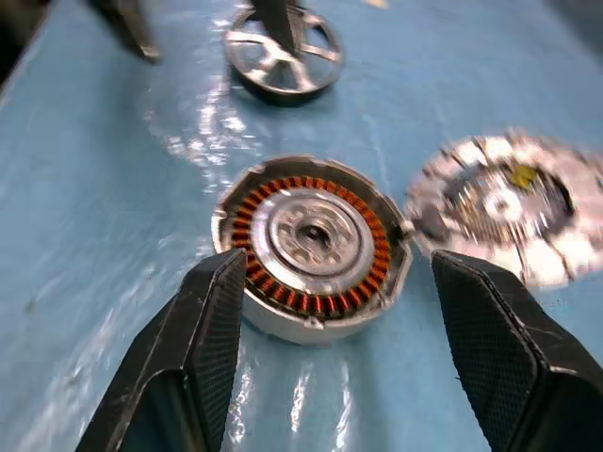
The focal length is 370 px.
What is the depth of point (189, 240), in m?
0.19
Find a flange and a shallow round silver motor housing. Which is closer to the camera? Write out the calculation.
Flange: pixel (265, 72), depth ≈ 26.7 cm
Shallow round silver motor housing: pixel (317, 230), depth ≈ 17.6 cm
Comparison: 17.6 < 26.7
Closer: shallow round silver motor housing
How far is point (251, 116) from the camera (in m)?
0.25
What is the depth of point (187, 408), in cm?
6.2
